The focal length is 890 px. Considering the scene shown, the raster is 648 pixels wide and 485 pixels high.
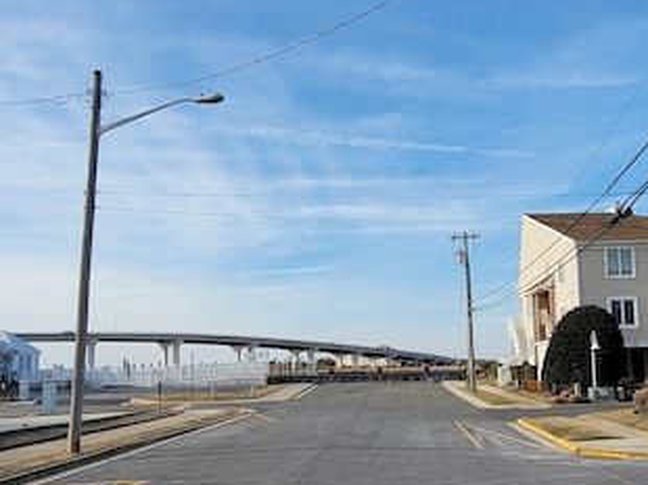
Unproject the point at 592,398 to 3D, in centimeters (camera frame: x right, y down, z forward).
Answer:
(1223, 710, 3948)

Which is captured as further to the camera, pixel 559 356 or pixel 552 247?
pixel 552 247

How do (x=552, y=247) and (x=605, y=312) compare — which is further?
(x=552, y=247)

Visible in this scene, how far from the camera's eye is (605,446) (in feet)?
63.9

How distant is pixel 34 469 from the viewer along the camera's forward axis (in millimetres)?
16161

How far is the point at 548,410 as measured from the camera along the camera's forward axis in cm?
3404

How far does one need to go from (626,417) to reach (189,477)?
17156mm

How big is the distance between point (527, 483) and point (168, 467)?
6866mm

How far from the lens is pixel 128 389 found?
76547mm

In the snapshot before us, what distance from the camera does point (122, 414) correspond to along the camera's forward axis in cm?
3682

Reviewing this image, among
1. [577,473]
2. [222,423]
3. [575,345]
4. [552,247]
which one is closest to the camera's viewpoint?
[577,473]

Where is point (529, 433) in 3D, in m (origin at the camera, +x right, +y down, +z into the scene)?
(5.87, 5.45, 24.85)

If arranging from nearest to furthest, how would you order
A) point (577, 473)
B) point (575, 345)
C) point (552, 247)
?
point (577, 473), point (575, 345), point (552, 247)

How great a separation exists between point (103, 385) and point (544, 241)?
46353 mm

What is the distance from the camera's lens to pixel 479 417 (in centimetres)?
3193

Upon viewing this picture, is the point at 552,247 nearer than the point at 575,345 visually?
No

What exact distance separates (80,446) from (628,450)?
39.9 feet

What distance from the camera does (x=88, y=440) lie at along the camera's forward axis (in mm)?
23550

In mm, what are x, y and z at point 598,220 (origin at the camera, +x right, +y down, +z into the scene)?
(15151, -1191, 47794)

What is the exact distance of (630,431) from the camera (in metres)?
23.1

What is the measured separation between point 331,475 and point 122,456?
654 cm

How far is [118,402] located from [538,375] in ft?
79.3

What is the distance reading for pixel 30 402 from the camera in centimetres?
5208
